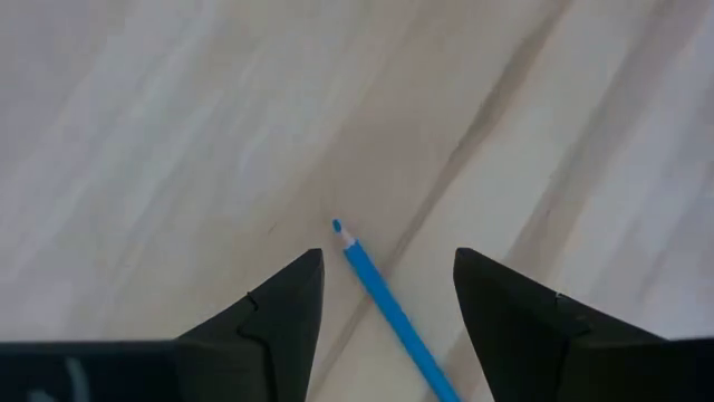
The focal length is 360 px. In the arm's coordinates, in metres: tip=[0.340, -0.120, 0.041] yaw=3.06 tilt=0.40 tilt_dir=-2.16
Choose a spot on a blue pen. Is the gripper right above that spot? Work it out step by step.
Blue pen: at (365, 269)
Going straight down, the gripper lands at: (362, 249)
Gap right in the picture ~ 0.001 m
Gap up in the picture ~ -0.008 m
Picture right, in the arm's axes = (cos(yaw), sin(yaw)) = (cos(3.06), sin(3.06)) = (-0.997, 0.082)
Picture up, in the arm's axes = (-sin(yaw), cos(yaw)) = (-0.082, -0.997)
Move = gap right * picture right + gap up * picture up = 0.001 * (-0.997, 0.082) + (-0.008) * (-0.082, -0.997) = (0.000, 0.008) m
New position = tip + move = (0.340, -0.120) + (0.000, 0.008) = (0.340, -0.112) m
Distance to move = sqrt(0.000**2 + 0.008**2) = 0.008 m
Lined up (within 0.02 m)? 0.008 < 0.02, so yes
